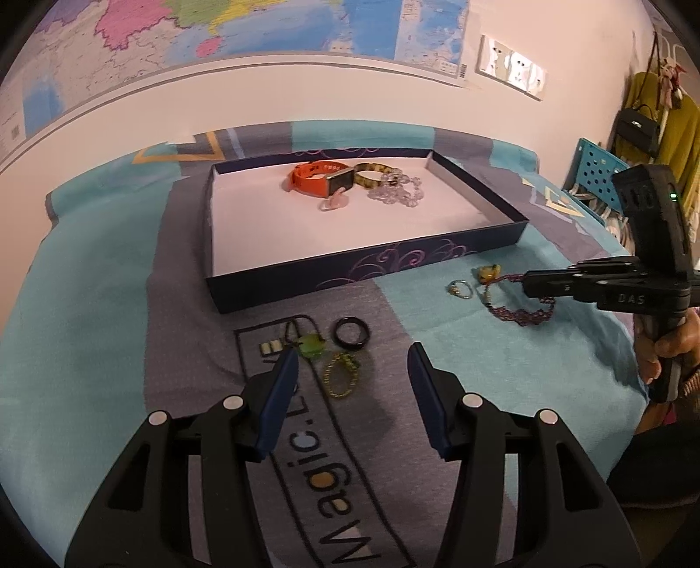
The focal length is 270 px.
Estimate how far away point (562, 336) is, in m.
0.173
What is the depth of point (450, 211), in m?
0.280
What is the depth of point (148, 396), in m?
0.109
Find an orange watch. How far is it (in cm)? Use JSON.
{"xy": [339, 176], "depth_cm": 25.6}
